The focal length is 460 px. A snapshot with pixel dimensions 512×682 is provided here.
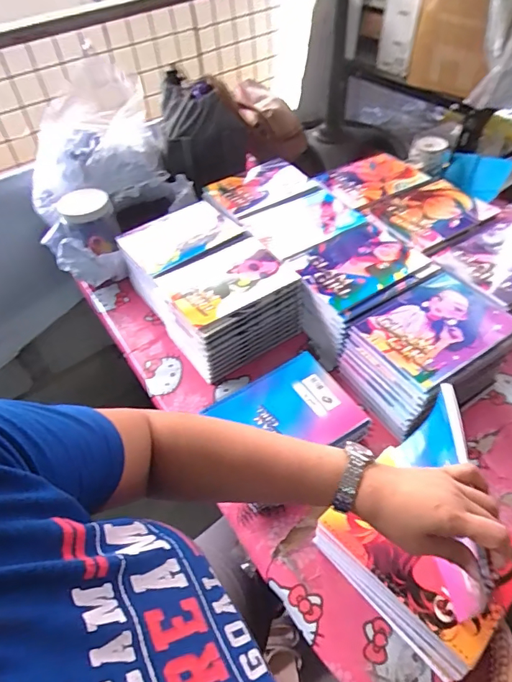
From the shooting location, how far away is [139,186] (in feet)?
3.101

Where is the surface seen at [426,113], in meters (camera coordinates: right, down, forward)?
(0.598, -0.797, 1.597)

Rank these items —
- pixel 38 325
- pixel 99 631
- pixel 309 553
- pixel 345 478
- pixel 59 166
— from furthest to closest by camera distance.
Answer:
pixel 38 325, pixel 59 166, pixel 309 553, pixel 345 478, pixel 99 631

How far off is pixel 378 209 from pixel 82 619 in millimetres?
830

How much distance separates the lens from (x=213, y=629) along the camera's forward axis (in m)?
0.309

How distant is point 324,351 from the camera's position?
770mm

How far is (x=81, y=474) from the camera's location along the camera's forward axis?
1.069 feet

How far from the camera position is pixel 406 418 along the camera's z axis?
640 millimetres

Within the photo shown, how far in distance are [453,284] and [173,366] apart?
19.01 inches

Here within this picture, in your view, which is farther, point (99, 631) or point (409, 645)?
point (409, 645)

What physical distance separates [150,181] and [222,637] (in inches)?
34.06

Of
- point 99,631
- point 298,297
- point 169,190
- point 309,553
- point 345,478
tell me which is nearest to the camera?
point 99,631

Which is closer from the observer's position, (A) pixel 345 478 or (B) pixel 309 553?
(A) pixel 345 478

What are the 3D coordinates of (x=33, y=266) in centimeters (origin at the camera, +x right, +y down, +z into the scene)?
(-52.6, -17.5, 107.4)

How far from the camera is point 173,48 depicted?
106.1 centimetres

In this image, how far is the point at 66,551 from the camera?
25.7 cm

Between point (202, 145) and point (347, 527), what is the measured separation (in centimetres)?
94.1

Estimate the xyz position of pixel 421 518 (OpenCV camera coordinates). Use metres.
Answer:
(0.139, 0.150, 0.382)

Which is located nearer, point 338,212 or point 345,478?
point 345,478

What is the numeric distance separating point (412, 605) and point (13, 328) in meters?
1.049

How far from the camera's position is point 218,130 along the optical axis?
1068mm

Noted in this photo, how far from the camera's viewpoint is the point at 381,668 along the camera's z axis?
1.626ft

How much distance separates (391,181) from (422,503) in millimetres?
745
